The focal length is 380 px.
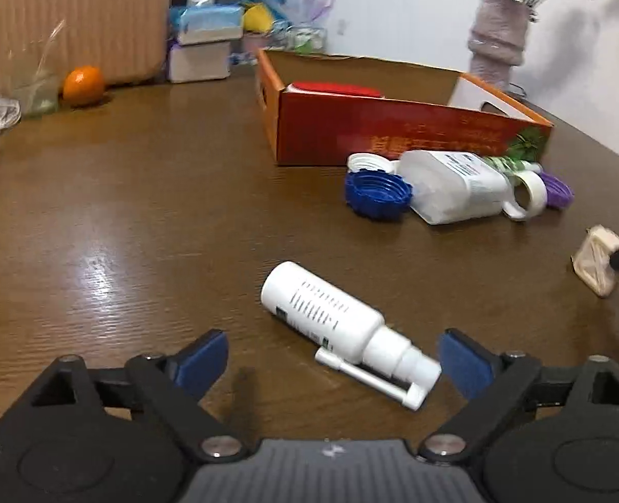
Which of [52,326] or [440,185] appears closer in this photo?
[52,326]

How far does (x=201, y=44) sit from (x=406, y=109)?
37.2 centimetres

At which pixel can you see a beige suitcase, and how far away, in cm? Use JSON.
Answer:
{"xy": [80, 11], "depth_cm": 40.0}

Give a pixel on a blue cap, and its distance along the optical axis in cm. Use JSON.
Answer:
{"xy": [378, 193], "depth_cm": 28.9}

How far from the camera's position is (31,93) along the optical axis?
398mm

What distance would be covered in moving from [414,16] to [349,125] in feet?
4.217

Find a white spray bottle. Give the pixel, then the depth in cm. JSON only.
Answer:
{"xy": [337, 320], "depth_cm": 17.3}

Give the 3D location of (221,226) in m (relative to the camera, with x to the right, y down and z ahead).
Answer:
(-0.061, -0.017, 0.263)

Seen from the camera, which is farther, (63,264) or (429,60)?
(429,60)

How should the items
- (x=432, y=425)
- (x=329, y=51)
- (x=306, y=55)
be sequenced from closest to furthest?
(x=432, y=425)
(x=306, y=55)
(x=329, y=51)

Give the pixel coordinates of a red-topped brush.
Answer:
(334, 89)

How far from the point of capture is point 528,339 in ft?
0.669

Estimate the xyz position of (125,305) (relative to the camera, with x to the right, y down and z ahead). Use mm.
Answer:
(-104, 30, 197)

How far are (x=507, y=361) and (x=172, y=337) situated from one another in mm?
156

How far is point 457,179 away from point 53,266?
29.4 cm

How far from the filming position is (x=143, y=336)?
0.600 feet

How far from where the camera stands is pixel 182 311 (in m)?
0.199

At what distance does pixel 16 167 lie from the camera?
30.2 centimetres

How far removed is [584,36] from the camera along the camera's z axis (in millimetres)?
616

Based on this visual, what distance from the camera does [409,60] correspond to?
133.9 centimetres

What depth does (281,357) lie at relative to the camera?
184 mm
